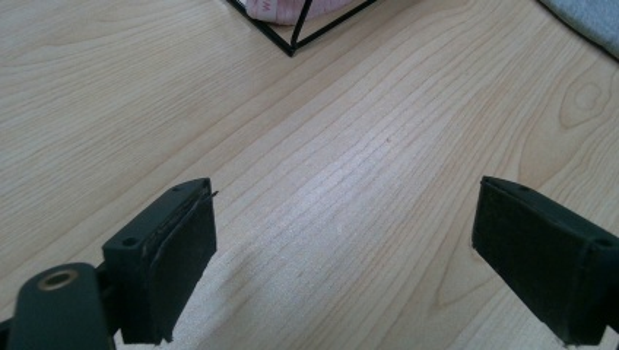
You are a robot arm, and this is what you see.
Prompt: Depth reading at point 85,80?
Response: around 16.7 centimeters

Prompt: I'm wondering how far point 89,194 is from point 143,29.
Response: around 10.3 centimeters

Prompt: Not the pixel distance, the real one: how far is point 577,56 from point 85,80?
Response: around 29.2 centimeters

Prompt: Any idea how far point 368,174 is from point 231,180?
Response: around 6.6 centimeters

